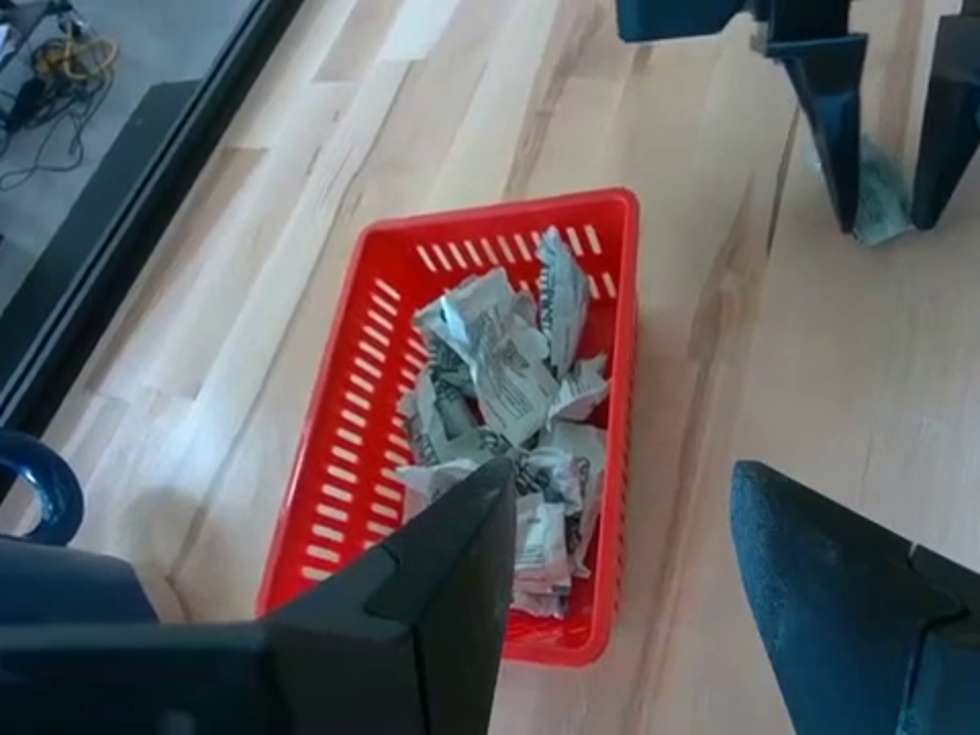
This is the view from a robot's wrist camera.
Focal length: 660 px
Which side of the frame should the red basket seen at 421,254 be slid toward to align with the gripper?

Right

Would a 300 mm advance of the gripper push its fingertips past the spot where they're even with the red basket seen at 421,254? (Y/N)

Y

